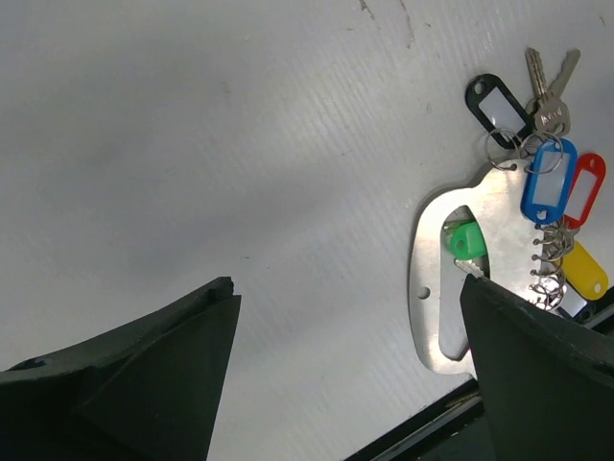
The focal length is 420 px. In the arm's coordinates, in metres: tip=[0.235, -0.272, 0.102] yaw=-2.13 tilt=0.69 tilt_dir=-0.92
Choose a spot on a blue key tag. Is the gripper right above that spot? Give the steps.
Blue key tag: pixel (549, 180)
Going straight down, the gripper lands at: (317, 236)
Gap right in the picture ≈ 0.127 m
Gap up in the picture ≈ 0.027 m
Picture right, in the arm's axes = (cos(yaw), sin(yaw)) = (cos(-2.13), sin(-2.13)) = (-0.531, -0.848)
Picture up, in the arm's axes = (-sin(yaw), cos(yaw)) = (0.848, -0.531)
Move = gap right × picture right + gap up × picture up = 0.127 × (-0.531, -0.848) + 0.027 × (0.848, -0.531) = (-0.045, -0.122) m
Goal = tip + move = (0.235, -0.272) + (-0.045, -0.122) = (0.190, -0.394) m
Distance to move = √((-0.045)² + (-0.122)²) = 0.130 m
Lined up (within 0.02 m)? 0.130 ≥ 0.02, so no
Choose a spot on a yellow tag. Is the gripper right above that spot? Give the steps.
Yellow tag: pixel (585, 276)
Going straight down, the gripper lands at: (317, 236)
Gap right in the picture ≈ 0.174 m
Gap up in the picture ≈ -0.037 m
Picture right, in the arm's axes = (cos(yaw), sin(yaw)) = (cos(-2.13), sin(-2.13)) = (-0.531, -0.848)
Picture up, in the arm's axes = (-sin(yaw), cos(yaw)) = (0.848, -0.531)
Move = gap right × picture right + gap up × picture up = 0.174 × (-0.531, -0.848) + (-0.037) × (0.848, -0.531) = (-0.124, -0.128) m
Goal = tip + move = (0.235, -0.272) + (-0.124, -0.128) = (0.111, -0.400) m
Distance to move = √((-0.124)² + (-0.128)²) = 0.178 m
Lined up (within 0.02 m)? 0.178 ≥ 0.02, so no
